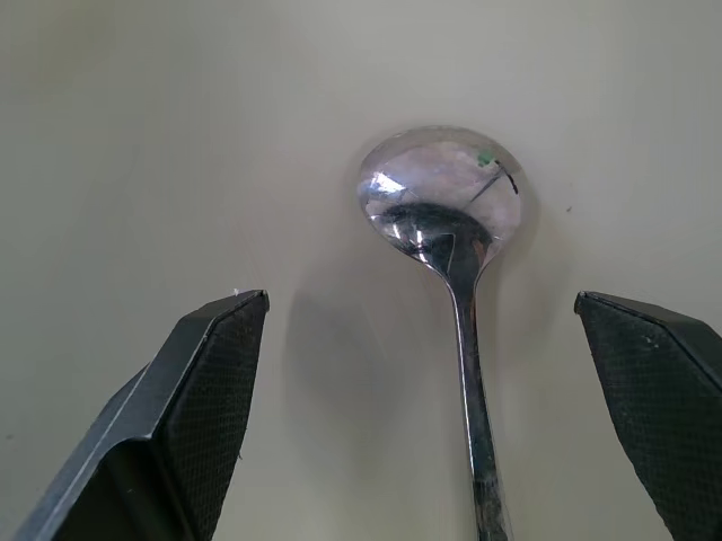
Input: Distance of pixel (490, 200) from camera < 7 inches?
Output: Yes
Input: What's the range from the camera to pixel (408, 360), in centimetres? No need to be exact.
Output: Approximately 11 centimetres.
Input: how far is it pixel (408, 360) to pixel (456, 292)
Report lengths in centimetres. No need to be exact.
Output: I get 2 centimetres.
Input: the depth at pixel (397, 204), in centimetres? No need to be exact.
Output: About 11 centimetres.
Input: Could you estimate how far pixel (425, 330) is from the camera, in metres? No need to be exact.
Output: That's 0.11 metres.
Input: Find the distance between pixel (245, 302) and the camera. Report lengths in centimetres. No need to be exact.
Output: The camera is 9 centimetres from pixel (245, 302).
